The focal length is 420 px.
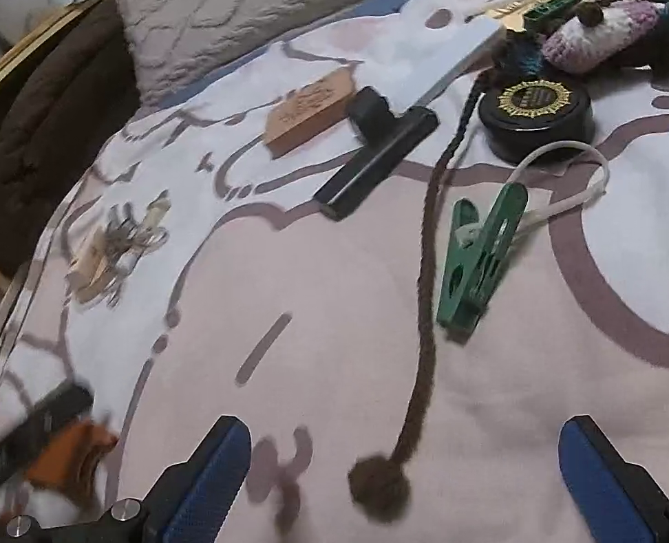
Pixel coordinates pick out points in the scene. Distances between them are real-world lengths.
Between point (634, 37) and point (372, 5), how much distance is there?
1.101ft

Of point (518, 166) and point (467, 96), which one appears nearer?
point (518, 166)

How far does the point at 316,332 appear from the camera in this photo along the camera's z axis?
16.5 centimetres

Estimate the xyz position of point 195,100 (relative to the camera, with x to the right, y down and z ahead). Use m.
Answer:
(-0.172, -0.204, 0.462)

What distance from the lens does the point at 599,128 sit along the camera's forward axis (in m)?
0.143

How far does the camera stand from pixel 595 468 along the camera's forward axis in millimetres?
71

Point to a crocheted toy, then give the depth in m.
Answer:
[603,29], 0.134 m

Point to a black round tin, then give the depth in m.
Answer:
(537, 111), 0.145 m

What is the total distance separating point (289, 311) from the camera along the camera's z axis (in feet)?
0.597

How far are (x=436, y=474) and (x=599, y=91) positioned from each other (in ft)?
0.577

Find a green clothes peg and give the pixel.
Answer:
[475, 266]

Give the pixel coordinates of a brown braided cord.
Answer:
(379,493)

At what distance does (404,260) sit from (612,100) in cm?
11.9

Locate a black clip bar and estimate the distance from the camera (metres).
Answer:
(379, 153), 0.210 metres

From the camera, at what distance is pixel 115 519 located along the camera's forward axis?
0.219 ft

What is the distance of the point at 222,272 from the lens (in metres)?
0.233

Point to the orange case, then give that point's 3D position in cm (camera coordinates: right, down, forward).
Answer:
[73,452], at (-14.9, 9.3, 18.7)

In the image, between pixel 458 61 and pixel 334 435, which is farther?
pixel 458 61

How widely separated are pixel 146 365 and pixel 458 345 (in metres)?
0.175

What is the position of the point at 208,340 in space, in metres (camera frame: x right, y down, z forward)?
(-0.062, 0.032, 0.200)

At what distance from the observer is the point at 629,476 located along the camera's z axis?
0.211ft

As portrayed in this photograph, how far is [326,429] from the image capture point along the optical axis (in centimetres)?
13.4

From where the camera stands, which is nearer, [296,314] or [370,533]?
[370,533]
